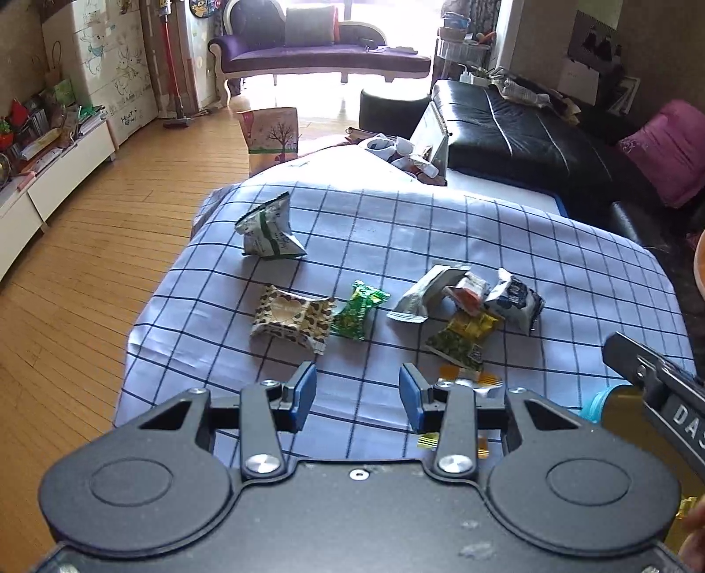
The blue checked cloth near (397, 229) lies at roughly 339 mm from the camera.
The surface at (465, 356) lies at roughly 250 mm from the camera.
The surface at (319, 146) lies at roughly 826 mm from the camera.
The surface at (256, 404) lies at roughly 86 mm from the camera.
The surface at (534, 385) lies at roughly 250 mm from the camera.
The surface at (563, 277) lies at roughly 318 mm from the camera.
